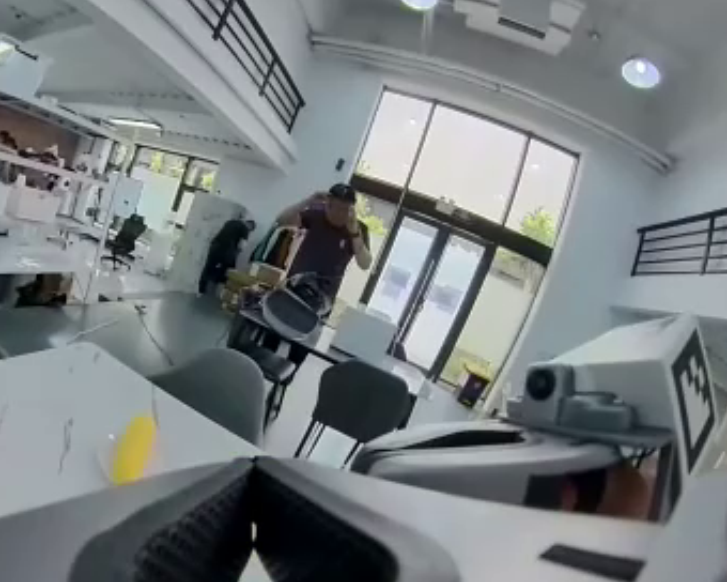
The depth of pixel (x=199, y=311) exceeds that of pixel (x=362, y=409) by 2.17 m.
The distance of the corn cob near (x=133, y=446) from pixel (x=362, y=409) is about 1.21 m.
The depth at the corn cob near (x=133, y=446) is 0.40 m.
The picture puts pixel (x=82, y=405) at a depth of 0.43 m.
Measured in 3D, the distance from pixel (x=86, y=418) to pixel (x=199, y=311) is 3.62 m.
Pixel (x=176, y=279) sits 4.78 m from the camera.
The Euclidean distance from pixel (x=82, y=405) to pixel (x=396, y=50) measures 5.80 m.
